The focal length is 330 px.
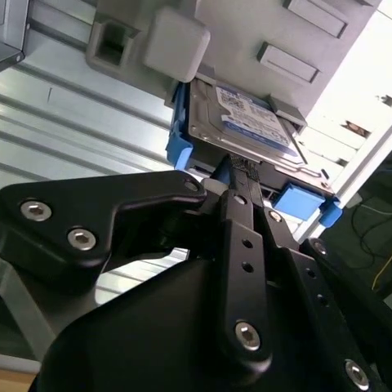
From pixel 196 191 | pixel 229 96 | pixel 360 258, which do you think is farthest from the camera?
pixel 360 258

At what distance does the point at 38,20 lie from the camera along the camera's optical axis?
285mm

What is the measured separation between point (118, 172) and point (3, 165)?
0.125 meters

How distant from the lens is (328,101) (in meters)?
0.325

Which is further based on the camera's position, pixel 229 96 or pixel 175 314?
pixel 229 96

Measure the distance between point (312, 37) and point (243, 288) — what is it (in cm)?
27.9

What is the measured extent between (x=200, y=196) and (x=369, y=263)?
1.799m

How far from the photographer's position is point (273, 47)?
279 mm

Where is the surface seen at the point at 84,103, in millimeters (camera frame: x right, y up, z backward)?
(-110, 92, -327)

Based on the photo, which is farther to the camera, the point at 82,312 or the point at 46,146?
the point at 46,146

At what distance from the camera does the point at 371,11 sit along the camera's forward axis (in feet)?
0.885

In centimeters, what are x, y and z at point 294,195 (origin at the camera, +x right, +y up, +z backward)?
(6.1, 0.0, -19.8)

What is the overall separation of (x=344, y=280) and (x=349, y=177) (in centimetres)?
31.3

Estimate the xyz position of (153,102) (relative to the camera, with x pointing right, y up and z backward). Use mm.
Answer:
(-42, 93, -326)

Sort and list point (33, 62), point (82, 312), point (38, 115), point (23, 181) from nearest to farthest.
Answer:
point (82, 312), point (33, 62), point (38, 115), point (23, 181)

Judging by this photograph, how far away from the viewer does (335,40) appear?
28.2cm

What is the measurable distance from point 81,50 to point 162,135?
0.108m

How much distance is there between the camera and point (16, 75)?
0.312 m

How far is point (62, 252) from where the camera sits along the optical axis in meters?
0.067

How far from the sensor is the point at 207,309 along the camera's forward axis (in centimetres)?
7.5

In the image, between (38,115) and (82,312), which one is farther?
(38,115)

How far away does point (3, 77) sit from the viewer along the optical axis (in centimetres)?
31.3

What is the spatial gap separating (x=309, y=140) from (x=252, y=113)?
0.403ft
